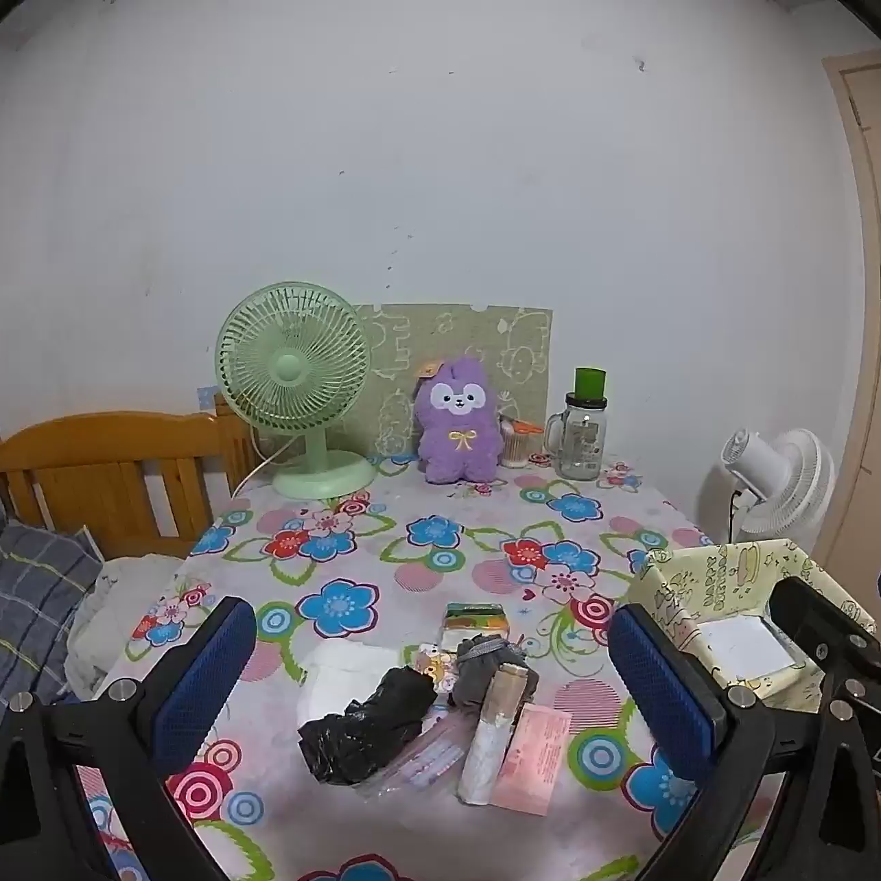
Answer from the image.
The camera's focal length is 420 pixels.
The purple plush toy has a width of 129 mm.
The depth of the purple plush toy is 685 mm.
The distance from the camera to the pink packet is 240 mm.
